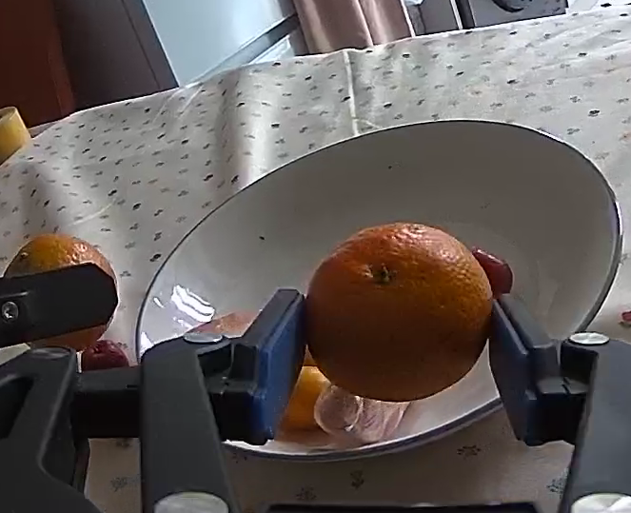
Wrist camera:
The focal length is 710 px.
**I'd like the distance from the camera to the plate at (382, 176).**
About 36.2cm

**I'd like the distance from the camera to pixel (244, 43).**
About 126.0cm

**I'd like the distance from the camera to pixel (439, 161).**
About 34.9cm

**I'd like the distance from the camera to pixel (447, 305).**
About 12.2cm

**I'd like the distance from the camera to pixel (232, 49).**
About 124.3cm

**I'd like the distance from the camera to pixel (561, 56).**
About 45.5cm

